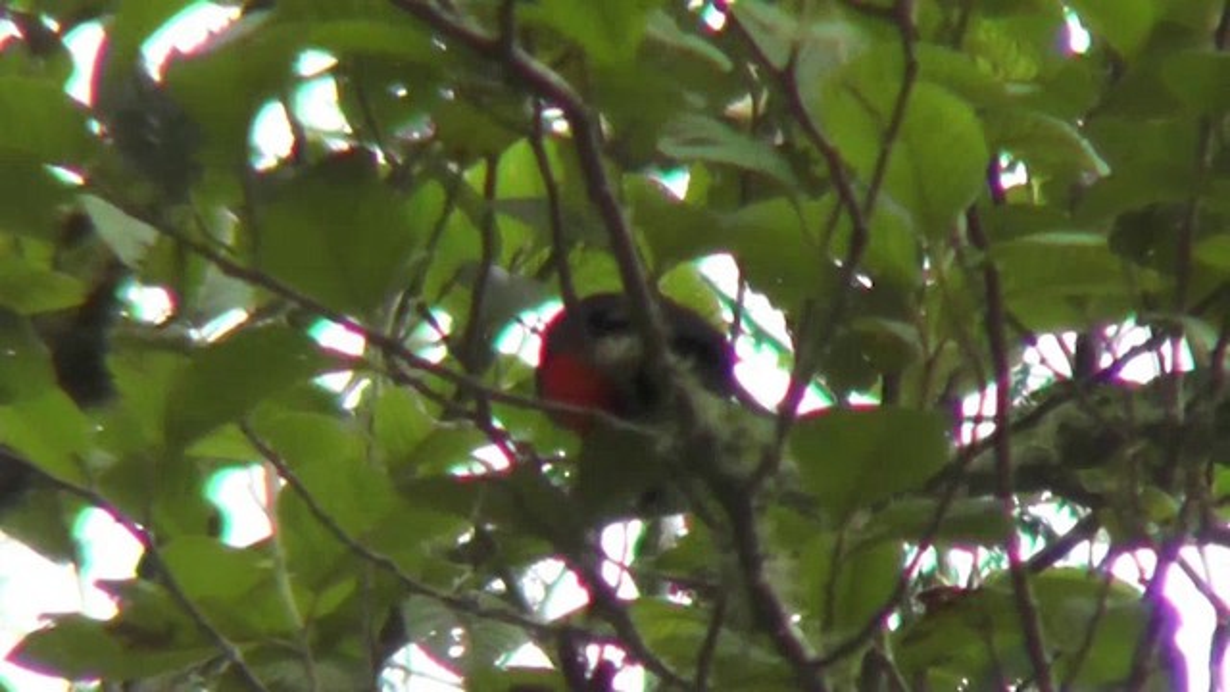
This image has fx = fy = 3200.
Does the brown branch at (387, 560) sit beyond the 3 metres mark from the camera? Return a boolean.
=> False
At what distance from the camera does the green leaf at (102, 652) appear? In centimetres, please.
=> 122.7 centimetres.
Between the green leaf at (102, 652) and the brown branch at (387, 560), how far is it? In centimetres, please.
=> 11.9 centimetres.
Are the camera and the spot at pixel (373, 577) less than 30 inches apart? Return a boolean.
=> False
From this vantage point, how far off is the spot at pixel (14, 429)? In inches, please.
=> 47.3 inches.
